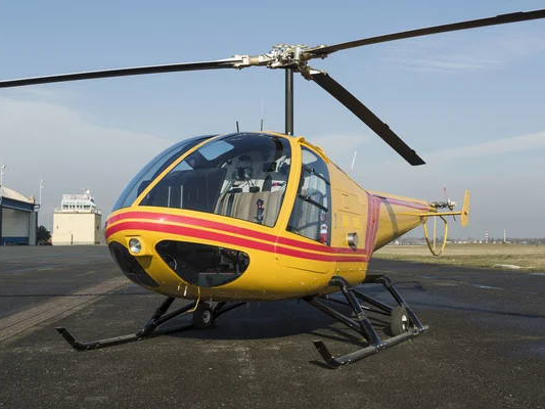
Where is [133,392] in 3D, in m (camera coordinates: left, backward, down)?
(1.27, -4.79, 1.71)

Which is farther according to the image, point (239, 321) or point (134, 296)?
point (134, 296)

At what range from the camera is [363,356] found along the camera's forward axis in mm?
6103

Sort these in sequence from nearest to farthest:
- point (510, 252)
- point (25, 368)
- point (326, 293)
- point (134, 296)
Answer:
point (25, 368) → point (326, 293) → point (134, 296) → point (510, 252)

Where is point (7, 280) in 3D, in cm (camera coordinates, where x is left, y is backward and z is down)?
(928, -1833, 267)

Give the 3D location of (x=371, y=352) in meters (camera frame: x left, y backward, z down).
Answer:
(-1.18, -6.34, 1.77)

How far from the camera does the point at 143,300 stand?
12850 millimetres

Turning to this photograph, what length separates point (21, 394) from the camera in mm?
4729

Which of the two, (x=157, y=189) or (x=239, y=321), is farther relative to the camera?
(x=239, y=321)

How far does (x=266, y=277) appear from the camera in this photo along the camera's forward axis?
600 centimetres

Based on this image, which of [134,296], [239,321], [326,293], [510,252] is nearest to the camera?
[326,293]

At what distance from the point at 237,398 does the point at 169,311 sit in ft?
21.8

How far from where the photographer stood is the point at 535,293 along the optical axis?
14.4m

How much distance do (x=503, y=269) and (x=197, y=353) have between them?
23.8 m

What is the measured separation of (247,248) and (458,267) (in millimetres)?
25668

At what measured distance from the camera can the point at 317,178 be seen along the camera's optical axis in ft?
23.1

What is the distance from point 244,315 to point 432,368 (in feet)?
15.5

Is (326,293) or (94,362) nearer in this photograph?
(94,362)

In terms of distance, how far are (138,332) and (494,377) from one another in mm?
4535

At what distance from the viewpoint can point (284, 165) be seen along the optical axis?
6539 mm

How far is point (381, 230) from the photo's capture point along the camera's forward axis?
9766 mm

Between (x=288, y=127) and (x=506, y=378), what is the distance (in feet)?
14.3

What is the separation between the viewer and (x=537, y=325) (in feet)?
29.7
